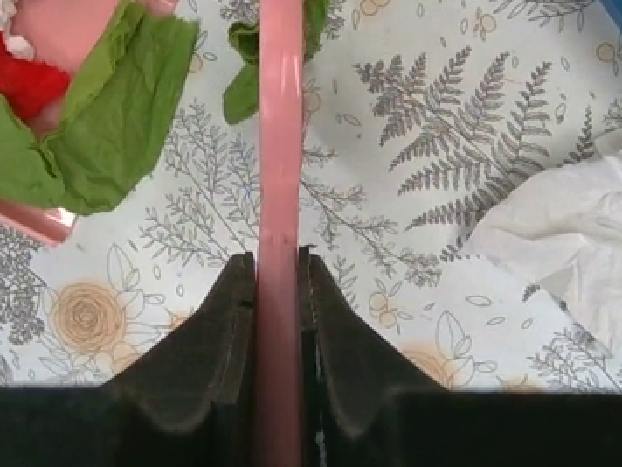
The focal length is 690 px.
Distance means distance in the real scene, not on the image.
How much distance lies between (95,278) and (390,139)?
0.17 meters

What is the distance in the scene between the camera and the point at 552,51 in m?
0.32

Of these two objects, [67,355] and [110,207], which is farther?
[67,355]

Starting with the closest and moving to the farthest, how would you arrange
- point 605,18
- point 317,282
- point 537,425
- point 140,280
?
1. point 537,425
2. point 317,282
3. point 605,18
4. point 140,280

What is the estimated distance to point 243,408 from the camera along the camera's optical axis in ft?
0.23

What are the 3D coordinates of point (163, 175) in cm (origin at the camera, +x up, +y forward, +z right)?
(2.9, 34.5, -7.5)

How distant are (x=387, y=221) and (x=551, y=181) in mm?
79

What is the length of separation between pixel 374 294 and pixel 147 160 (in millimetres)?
132

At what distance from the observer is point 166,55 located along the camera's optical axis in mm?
327

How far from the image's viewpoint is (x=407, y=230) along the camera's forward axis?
0.34 m

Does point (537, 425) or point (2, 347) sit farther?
point (2, 347)

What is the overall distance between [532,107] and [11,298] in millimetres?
285

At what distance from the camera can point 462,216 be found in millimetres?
338

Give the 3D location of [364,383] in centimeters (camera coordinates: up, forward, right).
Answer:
(-1.7, 8.1, 0.6)

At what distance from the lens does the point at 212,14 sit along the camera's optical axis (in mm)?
325

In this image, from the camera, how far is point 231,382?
0.08m

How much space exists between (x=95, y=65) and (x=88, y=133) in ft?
0.11

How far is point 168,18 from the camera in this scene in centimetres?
32.5

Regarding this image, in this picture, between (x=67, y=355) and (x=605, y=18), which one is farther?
(x=67, y=355)

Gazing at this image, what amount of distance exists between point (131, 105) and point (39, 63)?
0.05 meters

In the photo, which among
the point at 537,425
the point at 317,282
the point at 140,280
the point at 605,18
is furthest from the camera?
the point at 140,280

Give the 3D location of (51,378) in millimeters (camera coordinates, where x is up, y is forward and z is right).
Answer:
(-78, 374, -141)

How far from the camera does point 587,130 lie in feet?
1.06
